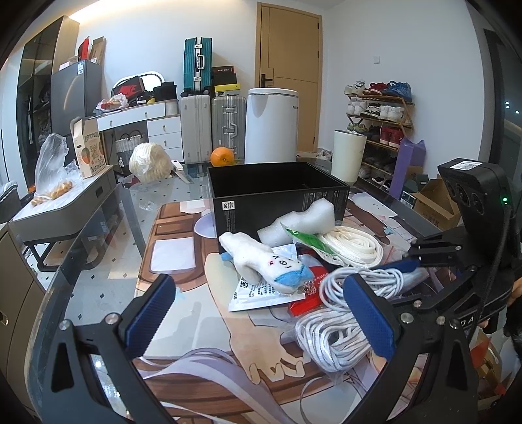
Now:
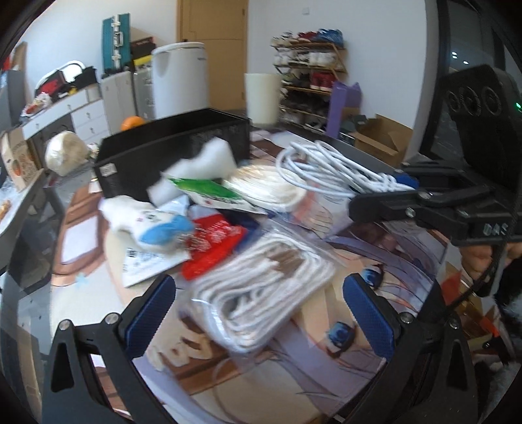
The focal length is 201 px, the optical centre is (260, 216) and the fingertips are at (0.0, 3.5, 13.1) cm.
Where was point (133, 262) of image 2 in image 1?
[247, 292]
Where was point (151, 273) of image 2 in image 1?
[263, 305]
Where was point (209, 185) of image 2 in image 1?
[315, 240]
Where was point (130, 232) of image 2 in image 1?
[257, 269]
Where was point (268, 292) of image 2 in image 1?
[359, 330]
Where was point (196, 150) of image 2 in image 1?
[305, 206]
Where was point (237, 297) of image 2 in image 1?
[337, 331]
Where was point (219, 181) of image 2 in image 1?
[317, 236]
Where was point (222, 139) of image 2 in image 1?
[329, 201]
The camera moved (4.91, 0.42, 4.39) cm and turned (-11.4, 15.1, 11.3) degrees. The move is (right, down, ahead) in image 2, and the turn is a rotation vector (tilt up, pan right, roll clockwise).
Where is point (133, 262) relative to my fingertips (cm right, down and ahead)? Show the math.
Match in image 1: (247, 292)
Lens distortion: too large to triangulate
Depth: about 12.7 cm
Right of the camera: about -9.6 cm
Down from the camera: about 3.5 cm
From the fingertips = (right, down, depth) - fingertips = (-9.6, 3.5, 12.7) - (0.0, 3.5, 13.1) = (-9.6, 0.0, -0.4) cm
Between the fingers? no
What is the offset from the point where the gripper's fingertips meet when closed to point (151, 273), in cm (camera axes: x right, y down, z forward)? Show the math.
Match in image 1: (263, 305)
Lens distortion: too large to triangulate
Depth: about 12.3 cm
Right of the camera: about -7.7 cm
Down from the camera: about 4.0 cm
From the fingertips = (right, down, depth) - fingertips = (-7.7, 4.0, 12.3) - (0.0, 3.5, 13.1) = (-7.7, 0.5, -0.8) cm
Between the fingers? no
